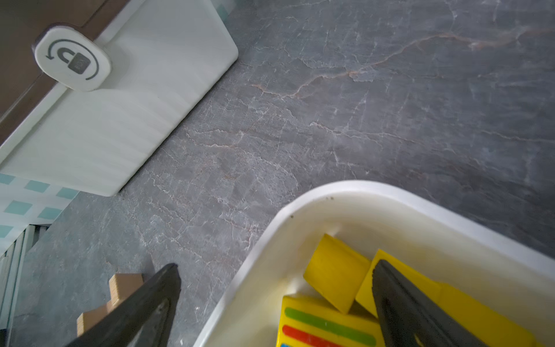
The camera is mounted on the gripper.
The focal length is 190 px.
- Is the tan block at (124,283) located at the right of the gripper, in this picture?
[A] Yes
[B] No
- B
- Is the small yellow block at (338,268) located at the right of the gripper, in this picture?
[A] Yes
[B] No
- A
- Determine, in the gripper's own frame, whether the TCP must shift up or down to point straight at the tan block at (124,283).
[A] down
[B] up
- A
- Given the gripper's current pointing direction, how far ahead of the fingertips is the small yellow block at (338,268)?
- 1.8 centimeters.
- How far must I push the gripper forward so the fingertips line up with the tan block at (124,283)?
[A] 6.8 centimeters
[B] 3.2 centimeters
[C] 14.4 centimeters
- A
